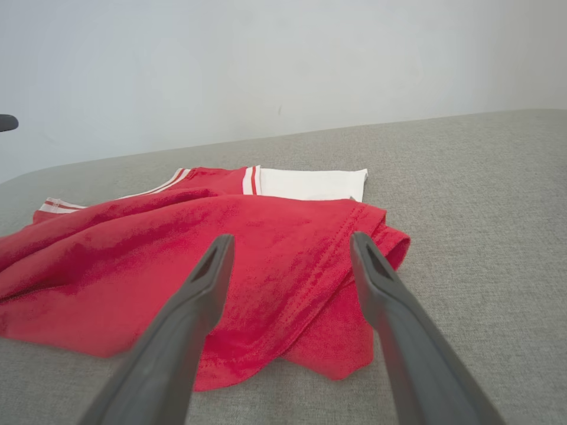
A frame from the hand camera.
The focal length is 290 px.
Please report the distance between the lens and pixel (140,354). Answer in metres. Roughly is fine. About 0.06 m.
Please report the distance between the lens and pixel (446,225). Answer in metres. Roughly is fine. About 0.21 m.
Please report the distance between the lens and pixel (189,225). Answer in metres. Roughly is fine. About 0.20 m.
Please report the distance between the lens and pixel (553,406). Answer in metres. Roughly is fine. About 0.12 m.
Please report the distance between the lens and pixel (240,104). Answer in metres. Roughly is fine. About 0.61 m.
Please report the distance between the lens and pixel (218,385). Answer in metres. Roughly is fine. About 0.14 m.
